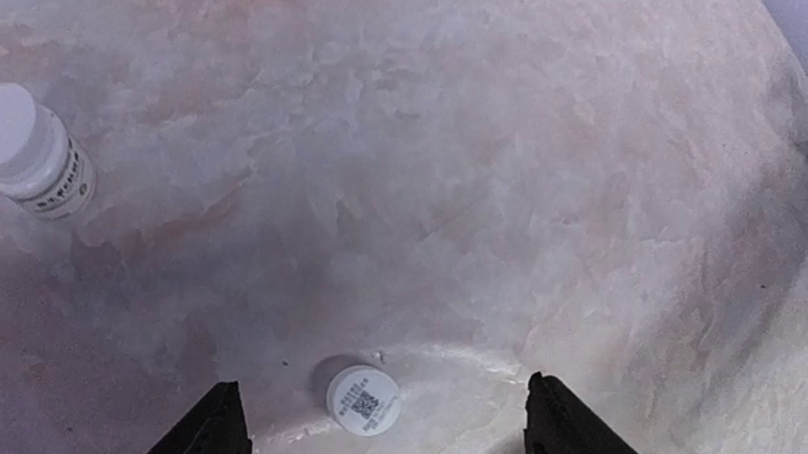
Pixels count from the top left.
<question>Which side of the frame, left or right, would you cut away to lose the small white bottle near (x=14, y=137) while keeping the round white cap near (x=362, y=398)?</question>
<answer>left</answer>
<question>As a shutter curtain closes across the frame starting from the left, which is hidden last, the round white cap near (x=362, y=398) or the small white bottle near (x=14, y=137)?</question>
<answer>the round white cap</answer>
